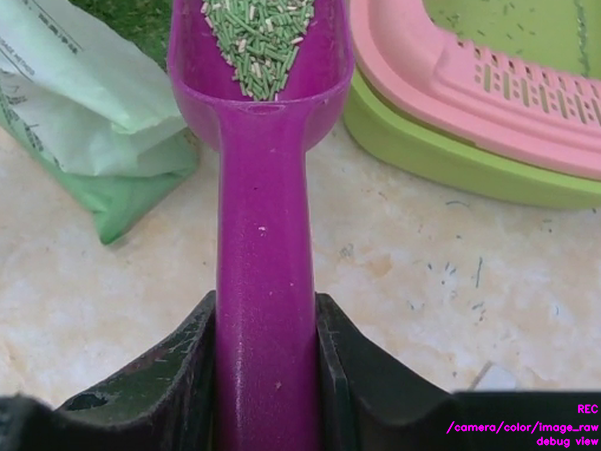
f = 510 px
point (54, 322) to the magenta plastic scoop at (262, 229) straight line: 239 millimeters
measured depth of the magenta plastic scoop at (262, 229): 119 millimeters
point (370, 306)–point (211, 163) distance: 150 millimeters
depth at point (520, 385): 356 millimeters
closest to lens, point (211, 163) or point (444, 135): point (444, 135)
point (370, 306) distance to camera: 352 millimeters
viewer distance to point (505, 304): 375 millimeters
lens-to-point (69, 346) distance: 301 millimeters
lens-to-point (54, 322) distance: 304 millimeters
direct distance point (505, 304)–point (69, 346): 299 millimeters
